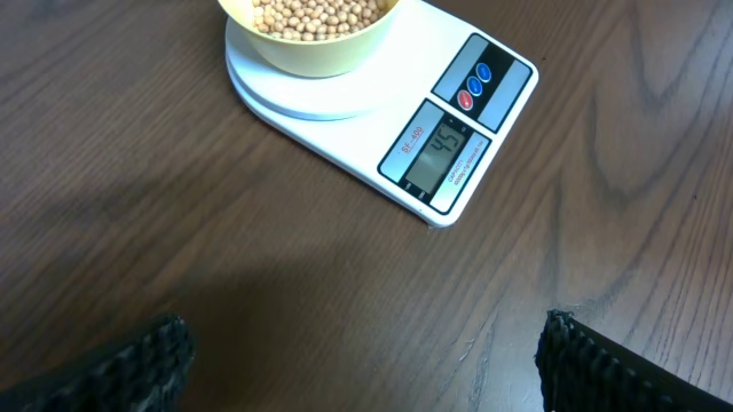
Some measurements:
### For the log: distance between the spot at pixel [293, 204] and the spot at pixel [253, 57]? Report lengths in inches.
~4.1 in.

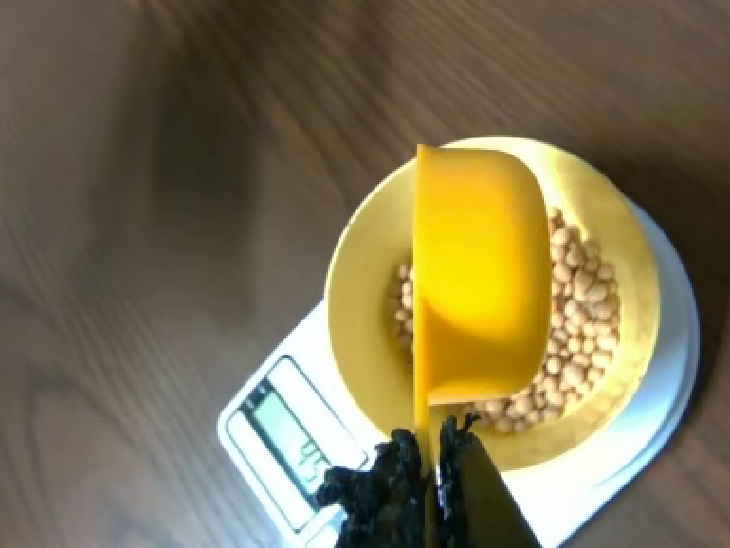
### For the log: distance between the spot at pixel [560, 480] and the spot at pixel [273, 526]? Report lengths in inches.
~6.1 in.

